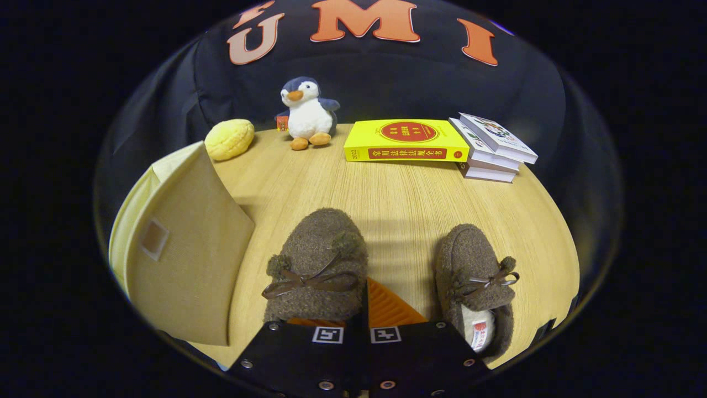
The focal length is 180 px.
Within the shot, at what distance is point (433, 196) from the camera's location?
30.7 centimetres

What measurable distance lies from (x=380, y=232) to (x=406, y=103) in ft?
1.771

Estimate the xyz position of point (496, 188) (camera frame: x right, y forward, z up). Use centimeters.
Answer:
(30.8, 31.9, 4.5)

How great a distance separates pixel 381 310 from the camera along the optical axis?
0.311 ft

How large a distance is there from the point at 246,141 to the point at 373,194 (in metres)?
0.426

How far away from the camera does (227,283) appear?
0.175 metres

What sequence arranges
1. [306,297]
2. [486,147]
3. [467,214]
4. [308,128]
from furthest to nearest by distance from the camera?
[308,128] → [486,147] → [467,214] → [306,297]

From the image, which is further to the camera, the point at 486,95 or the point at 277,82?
the point at 277,82

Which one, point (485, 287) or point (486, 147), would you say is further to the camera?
point (486, 147)

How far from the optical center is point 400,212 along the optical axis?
28.4cm

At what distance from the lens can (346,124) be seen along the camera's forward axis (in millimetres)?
556

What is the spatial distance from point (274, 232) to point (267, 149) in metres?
0.335

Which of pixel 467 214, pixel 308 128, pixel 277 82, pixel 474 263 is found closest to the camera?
pixel 474 263

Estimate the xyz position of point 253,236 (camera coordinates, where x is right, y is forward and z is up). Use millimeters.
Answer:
(-169, 254, -55)

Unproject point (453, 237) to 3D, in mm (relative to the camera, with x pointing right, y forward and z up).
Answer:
(106, 181, -40)

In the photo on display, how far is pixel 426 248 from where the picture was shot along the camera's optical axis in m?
0.237

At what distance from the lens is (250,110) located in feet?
2.069

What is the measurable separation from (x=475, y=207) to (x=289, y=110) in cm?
51.0

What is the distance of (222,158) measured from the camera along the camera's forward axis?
41.5 centimetres

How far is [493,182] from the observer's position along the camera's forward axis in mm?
334

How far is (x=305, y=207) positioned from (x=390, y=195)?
0.483ft

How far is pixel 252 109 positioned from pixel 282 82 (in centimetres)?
23.6

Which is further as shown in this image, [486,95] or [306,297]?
[486,95]
